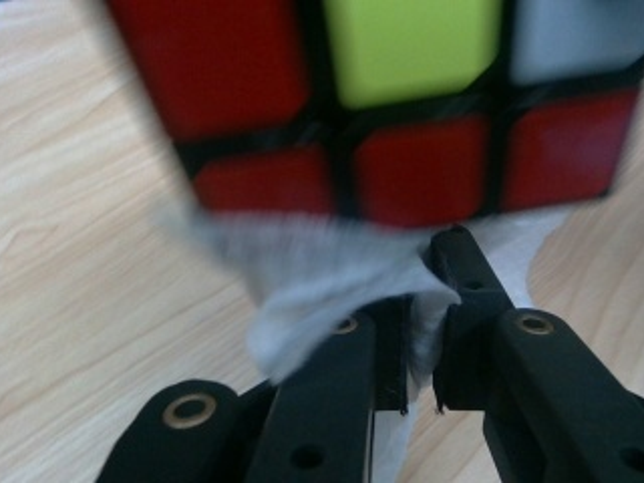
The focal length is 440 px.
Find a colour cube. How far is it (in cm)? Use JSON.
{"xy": [397, 113], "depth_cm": 4.1}
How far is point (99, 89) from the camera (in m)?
0.219
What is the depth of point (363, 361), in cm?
7.1
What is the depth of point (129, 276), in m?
0.157
